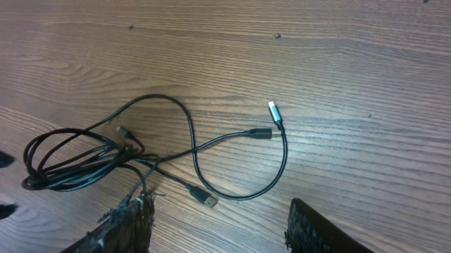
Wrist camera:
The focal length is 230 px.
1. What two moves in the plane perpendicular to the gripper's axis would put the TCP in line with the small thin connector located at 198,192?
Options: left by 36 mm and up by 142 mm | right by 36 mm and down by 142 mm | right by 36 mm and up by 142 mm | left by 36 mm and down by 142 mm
left by 36 mm and down by 142 mm
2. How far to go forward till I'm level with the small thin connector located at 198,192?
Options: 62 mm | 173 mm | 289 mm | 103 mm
173 mm
